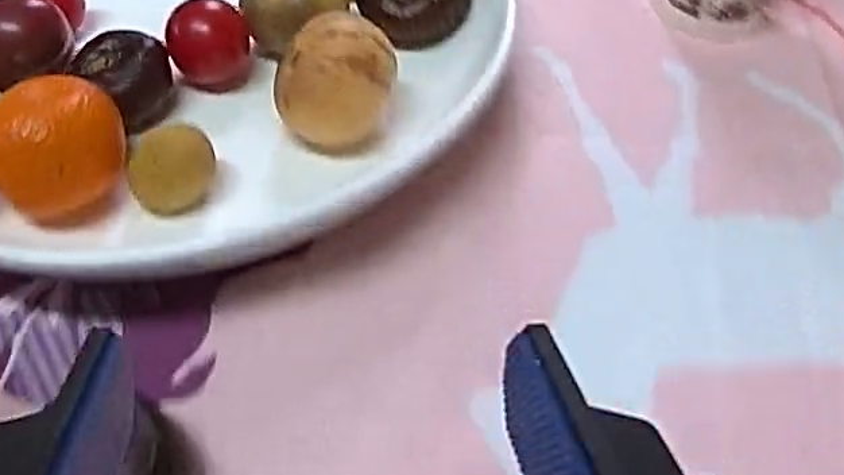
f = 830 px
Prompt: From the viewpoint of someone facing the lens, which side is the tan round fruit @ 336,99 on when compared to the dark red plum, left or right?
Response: Left

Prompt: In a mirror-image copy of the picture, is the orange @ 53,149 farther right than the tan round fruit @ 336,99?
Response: Yes

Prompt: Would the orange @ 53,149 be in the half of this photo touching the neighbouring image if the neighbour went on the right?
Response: No

